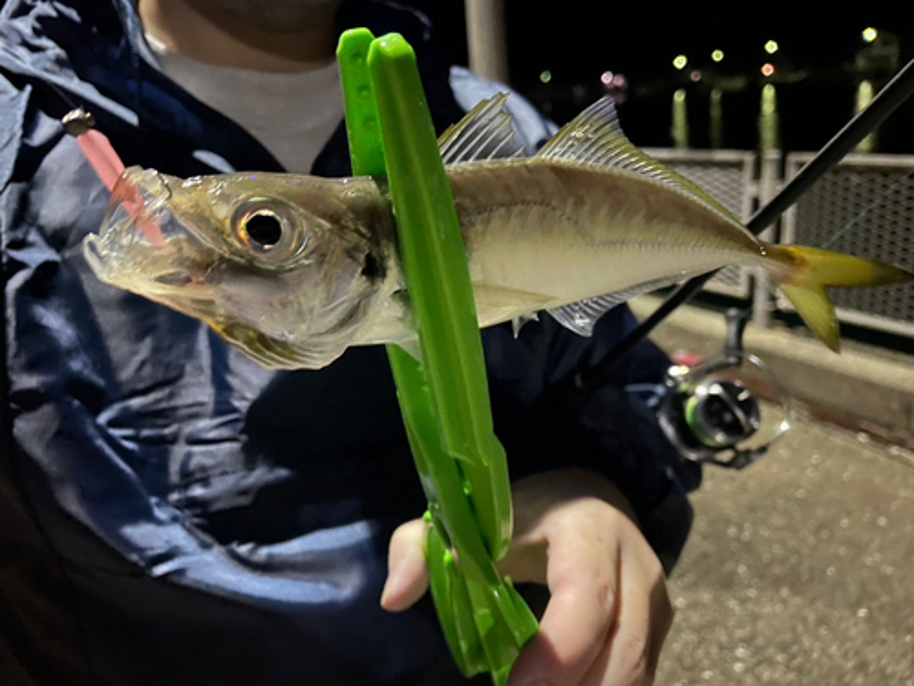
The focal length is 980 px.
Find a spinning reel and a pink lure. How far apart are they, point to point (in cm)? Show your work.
Spinning reel: pixel (724, 405), depth ≈ 62.8 cm
Pink lure: pixel (112, 176), depth ≈ 26.9 cm
Difference across the image ≈ 27.9 cm
Depth difference = 62.8 - 26.9 = 35.9 cm
Straight-line distance = √(difference across the image² + depth difference²) = √(27.9² + 35.9²) = 45.5 cm
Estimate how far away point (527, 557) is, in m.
0.396
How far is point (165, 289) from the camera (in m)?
0.243
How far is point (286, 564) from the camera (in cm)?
44.4
